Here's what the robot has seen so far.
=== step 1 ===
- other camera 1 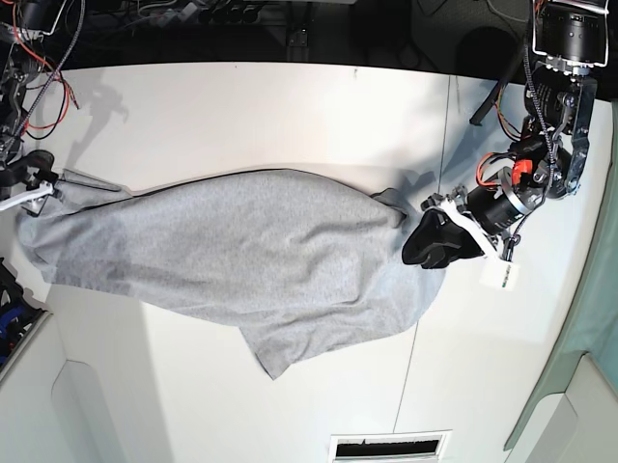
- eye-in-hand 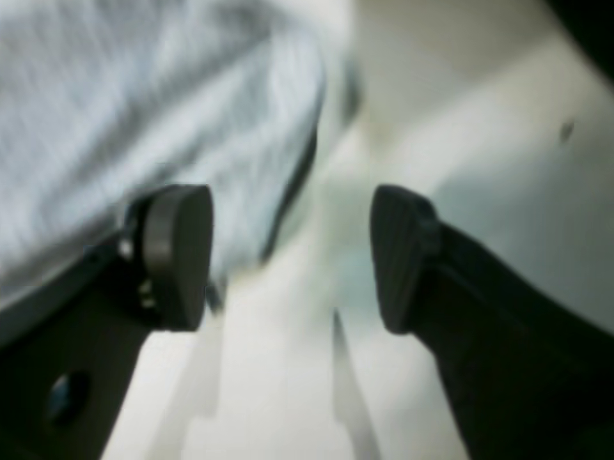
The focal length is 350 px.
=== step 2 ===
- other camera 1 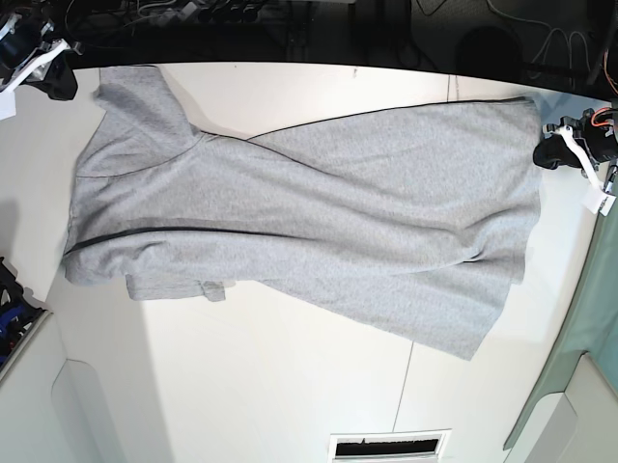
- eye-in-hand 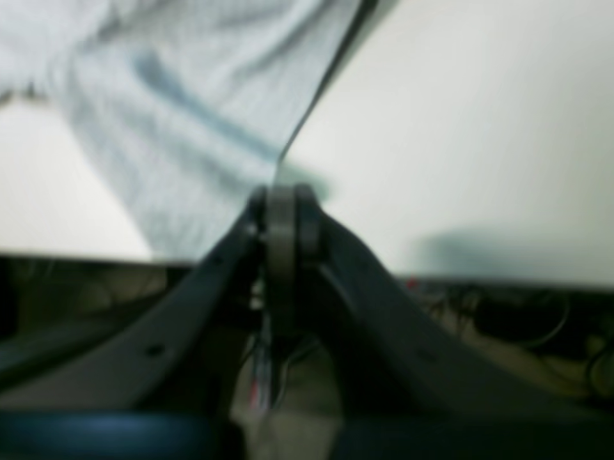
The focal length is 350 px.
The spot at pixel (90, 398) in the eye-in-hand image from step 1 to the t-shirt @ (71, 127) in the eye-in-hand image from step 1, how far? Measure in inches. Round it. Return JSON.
{"estimate_in": 7}
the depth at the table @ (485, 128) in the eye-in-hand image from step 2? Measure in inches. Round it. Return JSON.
{"estimate_in": 7}
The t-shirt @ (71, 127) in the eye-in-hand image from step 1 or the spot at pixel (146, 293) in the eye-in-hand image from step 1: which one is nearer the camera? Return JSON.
{"estimate": "spot at pixel (146, 293) in the eye-in-hand image from step 1"}
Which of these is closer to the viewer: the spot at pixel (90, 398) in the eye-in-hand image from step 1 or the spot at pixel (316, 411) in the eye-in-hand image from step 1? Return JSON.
{"estimate": "spot at pixel (90, 398) in the eye-in-hand image from step 1"}
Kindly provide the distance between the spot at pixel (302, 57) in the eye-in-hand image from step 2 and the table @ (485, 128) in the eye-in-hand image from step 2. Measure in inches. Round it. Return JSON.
{"estimate_in": 4}
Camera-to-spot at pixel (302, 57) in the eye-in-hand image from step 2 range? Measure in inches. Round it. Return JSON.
{"estimate_in": 7}
